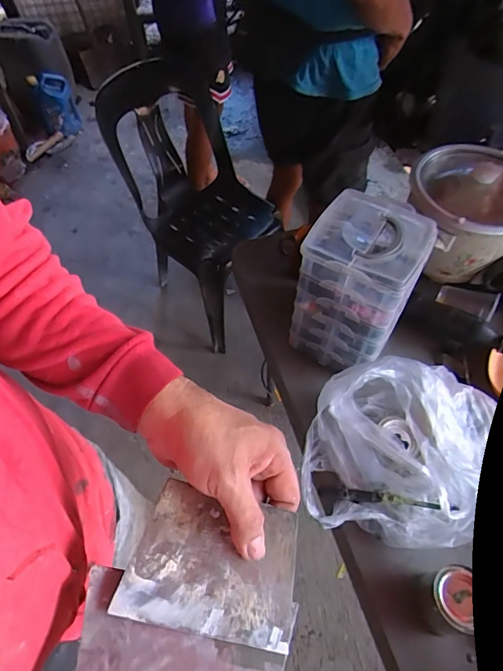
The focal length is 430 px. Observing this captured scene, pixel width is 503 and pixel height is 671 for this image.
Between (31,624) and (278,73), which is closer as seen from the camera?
(31,624)

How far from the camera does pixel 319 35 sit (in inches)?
35.41

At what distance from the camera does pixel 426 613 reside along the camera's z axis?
529mm

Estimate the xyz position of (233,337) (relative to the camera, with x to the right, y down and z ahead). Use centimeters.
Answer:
(-7.0, 0.7, 169.8)

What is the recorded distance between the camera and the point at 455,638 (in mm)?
520

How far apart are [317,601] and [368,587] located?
65.4 cm

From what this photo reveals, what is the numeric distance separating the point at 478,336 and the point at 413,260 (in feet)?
0.82

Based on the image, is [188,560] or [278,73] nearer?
[188,560]

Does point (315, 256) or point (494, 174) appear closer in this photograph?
point (315, 256)

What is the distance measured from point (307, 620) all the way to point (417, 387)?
2.873 ft

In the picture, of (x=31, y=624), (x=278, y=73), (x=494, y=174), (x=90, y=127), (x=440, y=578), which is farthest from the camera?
(x=90, y=127)

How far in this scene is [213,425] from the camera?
0.30m

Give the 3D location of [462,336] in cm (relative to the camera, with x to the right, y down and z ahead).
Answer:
(36.4, 0.1, 74.4)

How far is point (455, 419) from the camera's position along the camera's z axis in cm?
52.3

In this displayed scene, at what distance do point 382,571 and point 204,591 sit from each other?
14.32 inches

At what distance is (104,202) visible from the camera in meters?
2.01

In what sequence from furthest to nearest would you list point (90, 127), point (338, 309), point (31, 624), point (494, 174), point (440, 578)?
point (90, 127) → point (494, 174) → point (338, 309) → point (440, 578) → point (31, 624)

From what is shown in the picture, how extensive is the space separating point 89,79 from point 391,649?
284.2 cm

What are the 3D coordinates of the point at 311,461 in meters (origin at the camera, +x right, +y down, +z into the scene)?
(0.084, 0.176, 0.603)

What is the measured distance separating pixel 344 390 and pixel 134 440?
92.5 cm

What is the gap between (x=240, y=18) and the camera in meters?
0.95

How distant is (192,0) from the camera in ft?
3.92

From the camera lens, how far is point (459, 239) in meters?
0.72
